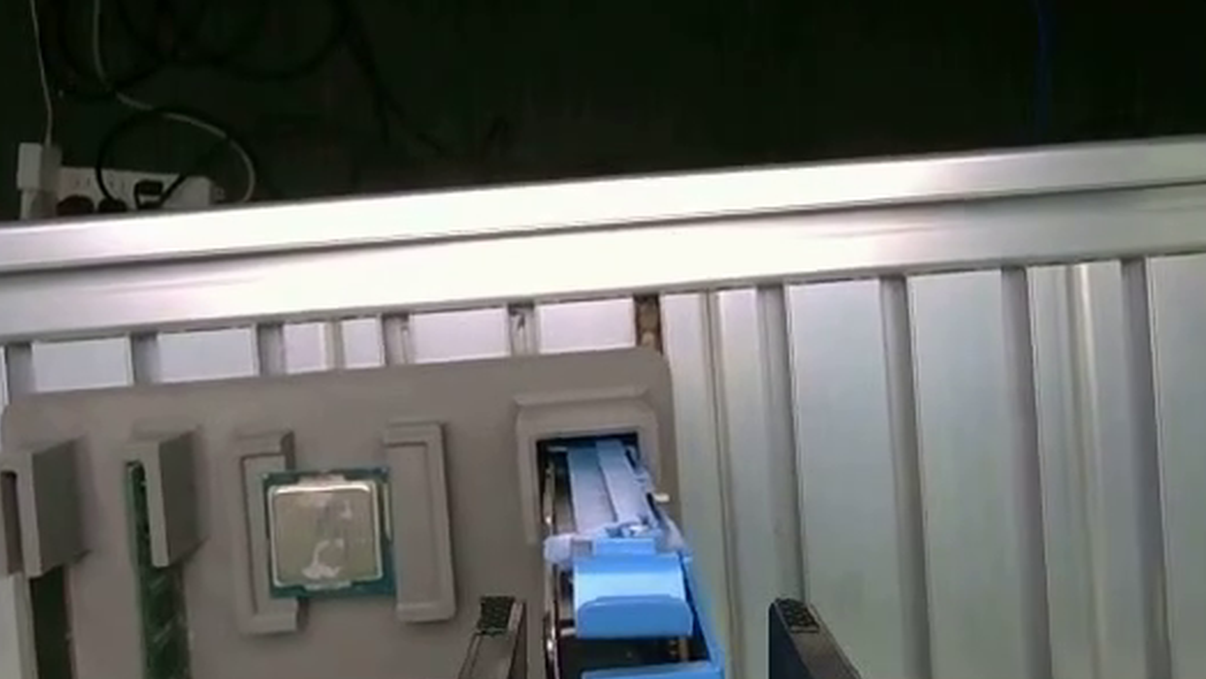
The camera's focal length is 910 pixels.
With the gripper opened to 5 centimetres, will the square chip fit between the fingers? yes
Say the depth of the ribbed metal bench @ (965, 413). 29.3 centimetres
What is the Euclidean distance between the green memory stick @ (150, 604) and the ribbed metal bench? 25.4 centimetres
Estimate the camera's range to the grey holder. 28.1 centimetres
